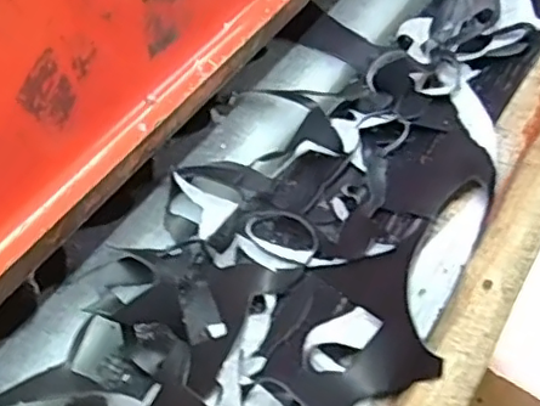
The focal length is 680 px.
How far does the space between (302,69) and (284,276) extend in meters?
0.226

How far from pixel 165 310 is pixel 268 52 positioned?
29.3cm

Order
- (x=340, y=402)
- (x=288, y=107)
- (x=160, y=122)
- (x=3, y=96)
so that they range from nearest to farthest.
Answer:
(x=3, y=96), (x=340, y=402), (x=160, y=122), (x=288, y=107)

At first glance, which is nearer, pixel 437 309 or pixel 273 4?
pixel 437 309

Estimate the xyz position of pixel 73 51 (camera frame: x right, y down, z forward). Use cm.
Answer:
(-13.1, -10.1, 44.3)

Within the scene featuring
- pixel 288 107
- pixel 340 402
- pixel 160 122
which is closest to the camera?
pixel 340 402

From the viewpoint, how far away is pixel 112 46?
46.9 cm

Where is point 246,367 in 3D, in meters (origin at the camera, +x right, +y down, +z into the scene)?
(-0.017, 0.114, 0.484)

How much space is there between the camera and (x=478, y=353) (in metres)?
0.453

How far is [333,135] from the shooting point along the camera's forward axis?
23.58 inches

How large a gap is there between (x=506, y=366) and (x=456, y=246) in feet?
3.689

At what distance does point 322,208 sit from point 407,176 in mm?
80

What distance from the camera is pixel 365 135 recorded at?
640 millimetres

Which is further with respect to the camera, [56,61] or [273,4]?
[273,4]

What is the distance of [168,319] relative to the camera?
1.634ft

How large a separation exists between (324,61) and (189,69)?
0.157 metres

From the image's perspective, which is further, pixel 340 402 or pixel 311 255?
pixel 311 255

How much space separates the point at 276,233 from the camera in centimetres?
57.8

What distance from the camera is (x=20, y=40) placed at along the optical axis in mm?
395

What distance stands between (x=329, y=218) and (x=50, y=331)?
9.51 inches

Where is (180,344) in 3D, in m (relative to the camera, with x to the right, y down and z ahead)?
(-0.065, 0.102, 0.498)

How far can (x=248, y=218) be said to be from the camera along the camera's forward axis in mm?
588

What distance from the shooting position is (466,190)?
57.5 centimetres
